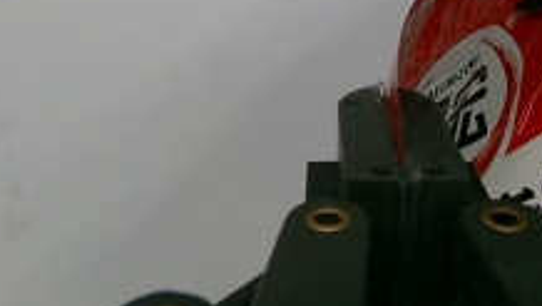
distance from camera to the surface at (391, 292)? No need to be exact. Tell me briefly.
84 mm.

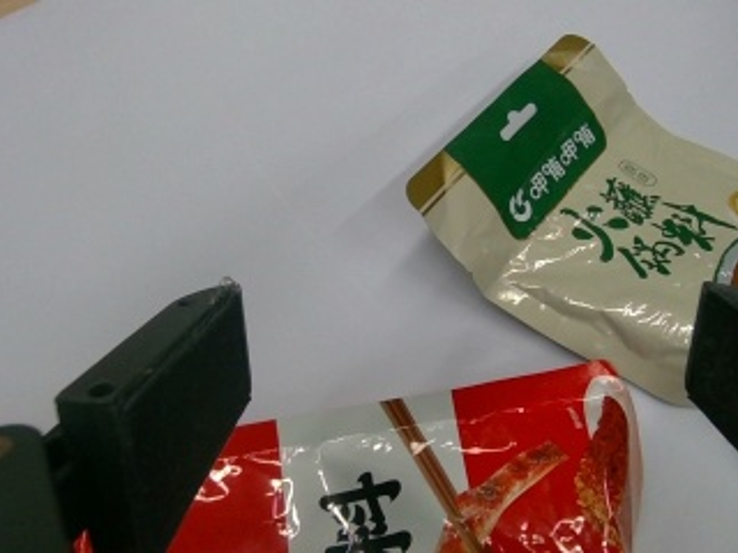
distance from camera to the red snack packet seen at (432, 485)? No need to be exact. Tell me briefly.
148 mm.

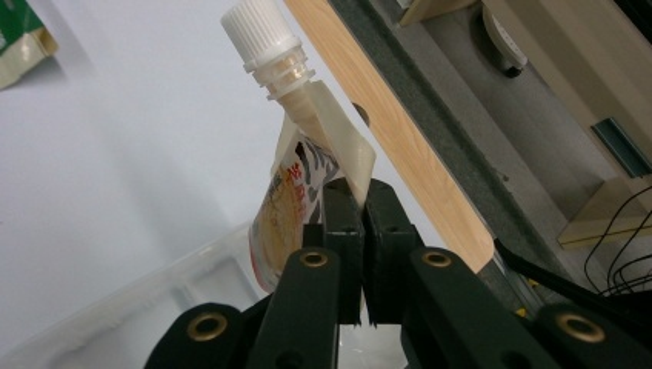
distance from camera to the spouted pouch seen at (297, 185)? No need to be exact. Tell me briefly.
145 mm.

